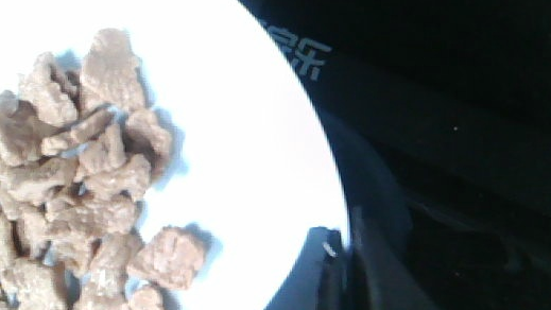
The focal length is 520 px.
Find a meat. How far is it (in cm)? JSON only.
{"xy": [170, 261], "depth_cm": 13.7}
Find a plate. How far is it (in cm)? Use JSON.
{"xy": [252, 178], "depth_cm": 13.2}
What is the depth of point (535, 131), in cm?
18.4
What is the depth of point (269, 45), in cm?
11.8
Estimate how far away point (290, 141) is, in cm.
12.4
